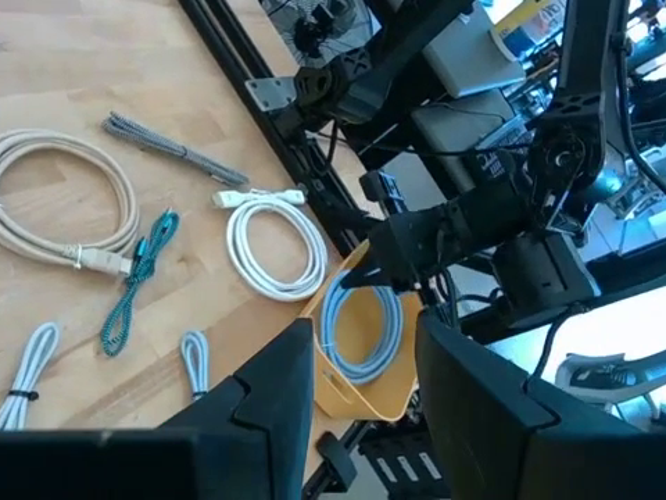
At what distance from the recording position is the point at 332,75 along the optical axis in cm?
55.7

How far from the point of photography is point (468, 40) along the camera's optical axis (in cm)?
97.2

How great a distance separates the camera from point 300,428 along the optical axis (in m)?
0.081

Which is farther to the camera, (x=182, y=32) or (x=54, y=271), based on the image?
(x=182, y=32)

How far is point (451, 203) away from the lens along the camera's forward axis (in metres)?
0.422

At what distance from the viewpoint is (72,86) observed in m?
0.455

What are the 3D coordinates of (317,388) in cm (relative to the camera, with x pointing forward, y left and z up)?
(46.0, 1.7, -14.2)

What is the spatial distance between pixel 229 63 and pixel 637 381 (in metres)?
1.995

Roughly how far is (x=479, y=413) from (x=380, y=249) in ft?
1.098

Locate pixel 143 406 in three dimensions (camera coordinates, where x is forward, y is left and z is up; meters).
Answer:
(0.374, 0.161, -0.133)

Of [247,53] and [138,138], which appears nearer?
[138,138]

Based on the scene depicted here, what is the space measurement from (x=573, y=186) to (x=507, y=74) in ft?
2.700

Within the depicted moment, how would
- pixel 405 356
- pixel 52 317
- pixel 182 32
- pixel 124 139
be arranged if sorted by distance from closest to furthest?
pixel 52 317 → pixel 124 139 → pixel 405 356 → pixel 182 32

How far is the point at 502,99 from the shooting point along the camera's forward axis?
4.085ft

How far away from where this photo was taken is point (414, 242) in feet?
1.333

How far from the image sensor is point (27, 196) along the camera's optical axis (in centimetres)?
38.0

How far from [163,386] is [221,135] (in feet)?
1.057

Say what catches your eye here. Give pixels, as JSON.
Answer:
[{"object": "beige cable", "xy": [54, 195]}, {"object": "teal braided cable", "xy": [136, 278]}, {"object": "grey cable", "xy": [172, 146]}]
